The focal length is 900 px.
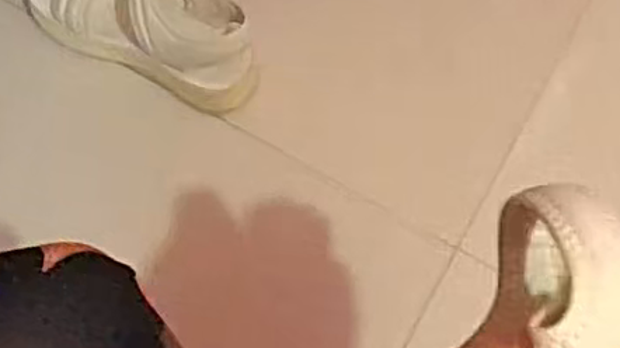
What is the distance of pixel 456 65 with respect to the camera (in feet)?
3.529

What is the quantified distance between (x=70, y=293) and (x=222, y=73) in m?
0.567

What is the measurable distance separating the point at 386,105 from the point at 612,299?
782 mm

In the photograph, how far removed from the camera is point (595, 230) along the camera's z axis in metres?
0.313

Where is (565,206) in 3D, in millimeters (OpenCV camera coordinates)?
(86, 11, 321)

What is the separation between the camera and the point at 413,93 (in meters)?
1.077

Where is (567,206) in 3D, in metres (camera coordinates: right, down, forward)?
(0.087, 0.011, 0.321)

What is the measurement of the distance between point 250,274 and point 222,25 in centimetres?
24.3

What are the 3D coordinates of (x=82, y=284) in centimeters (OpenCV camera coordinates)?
(-8.5, 4.1, 33.1)

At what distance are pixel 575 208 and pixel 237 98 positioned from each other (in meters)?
0.592

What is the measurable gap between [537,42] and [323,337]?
0.457 metres

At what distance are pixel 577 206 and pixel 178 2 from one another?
0.609 meters

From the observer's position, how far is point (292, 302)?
2.643ft

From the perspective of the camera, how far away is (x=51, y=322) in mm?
318

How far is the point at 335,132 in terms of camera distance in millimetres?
1073

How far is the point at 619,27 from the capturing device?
1.029 meters

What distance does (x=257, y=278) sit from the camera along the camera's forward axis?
0.806 m

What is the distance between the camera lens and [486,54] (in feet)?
3.509
